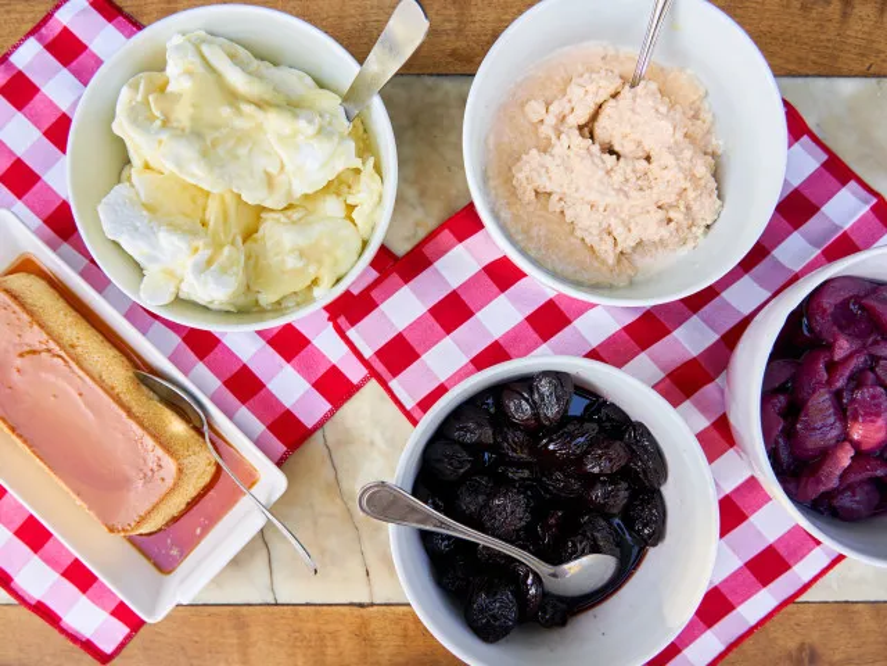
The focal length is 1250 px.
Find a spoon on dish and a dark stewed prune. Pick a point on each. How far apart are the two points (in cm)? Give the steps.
Spoon on dish: at (433, 521), depth ≈ 77.0 cm
Dark stewed prune: at (492, 609), depth ≈ 77.5 cm
Offset in the image plane ≈ 6.7 cm
Depth offset = 77.5 - 77.0 = 0.5 cm
Straight-line distance = √(offset in the image plane² + depth offset²) = √(6.7² + 0.5²) = 6.7 cm
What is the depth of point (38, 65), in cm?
88.8
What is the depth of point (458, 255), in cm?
87.7
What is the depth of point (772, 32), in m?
0.89
